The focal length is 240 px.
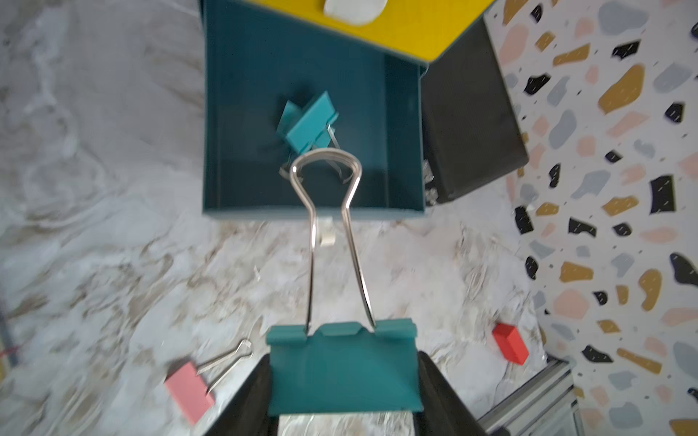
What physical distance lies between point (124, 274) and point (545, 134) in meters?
0.674

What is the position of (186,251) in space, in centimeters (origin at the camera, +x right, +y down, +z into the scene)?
(-17.1, 2.5, 26.4)

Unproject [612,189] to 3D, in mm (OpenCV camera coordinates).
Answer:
(440, -58, 401)

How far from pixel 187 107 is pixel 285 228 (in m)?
0.170

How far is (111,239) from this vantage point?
0.242m

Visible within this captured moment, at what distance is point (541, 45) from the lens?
44.0 centimetres

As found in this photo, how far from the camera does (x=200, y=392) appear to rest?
25.0 cm

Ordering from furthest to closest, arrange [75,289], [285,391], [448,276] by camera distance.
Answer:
[448,276] > [75,289] > [285,391]

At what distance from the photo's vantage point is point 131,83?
26.1cm

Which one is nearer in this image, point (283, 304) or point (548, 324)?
point (283, 304)

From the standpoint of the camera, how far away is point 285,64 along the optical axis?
0.781 ft

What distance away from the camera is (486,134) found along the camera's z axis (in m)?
0.373

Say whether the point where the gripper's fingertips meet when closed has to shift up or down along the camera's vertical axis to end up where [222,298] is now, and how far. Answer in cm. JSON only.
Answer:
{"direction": "down", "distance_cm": 2.4}

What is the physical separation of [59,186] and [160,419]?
232mm

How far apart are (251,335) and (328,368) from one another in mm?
234

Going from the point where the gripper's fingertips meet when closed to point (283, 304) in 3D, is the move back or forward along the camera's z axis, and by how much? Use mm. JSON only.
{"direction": "forward", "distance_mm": 201}

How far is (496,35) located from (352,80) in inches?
17.50

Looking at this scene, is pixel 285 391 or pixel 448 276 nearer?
pixel 285 391

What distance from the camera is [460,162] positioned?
0.346 meters

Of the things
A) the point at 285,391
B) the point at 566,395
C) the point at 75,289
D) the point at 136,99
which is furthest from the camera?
the point at 566,395

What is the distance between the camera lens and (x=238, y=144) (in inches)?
8.67

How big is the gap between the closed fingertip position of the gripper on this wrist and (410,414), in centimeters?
33.5

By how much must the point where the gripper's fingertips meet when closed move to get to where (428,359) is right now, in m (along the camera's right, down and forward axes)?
(0.029, -0.007, -0.010)

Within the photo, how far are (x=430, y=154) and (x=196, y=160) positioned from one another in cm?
29.3

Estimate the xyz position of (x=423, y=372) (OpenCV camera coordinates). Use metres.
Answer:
(0.026, 0.044, 0.079)

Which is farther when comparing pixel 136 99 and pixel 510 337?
pixel 510 337

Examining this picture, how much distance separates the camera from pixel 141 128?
26.0cm
